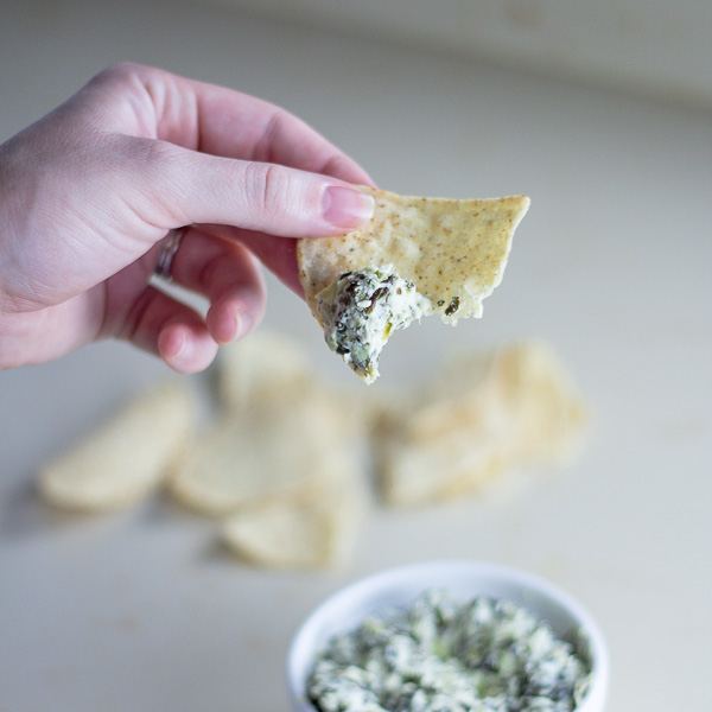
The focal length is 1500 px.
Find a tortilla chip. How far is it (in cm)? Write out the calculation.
Position in the image: (415, 256)
Endpoints: (304, 290), (527, 209)
Span in pixels = √((527 − 304)² + (290 − 209)²) = 237 px
Physical span ≈ 5.8 cm
Depth = focal length × physical span / span in pixels = 1500 × 5.8 / 237 = 36.7 cm
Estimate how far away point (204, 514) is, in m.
0.480
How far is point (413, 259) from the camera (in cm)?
36.8
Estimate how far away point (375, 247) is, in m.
0.370
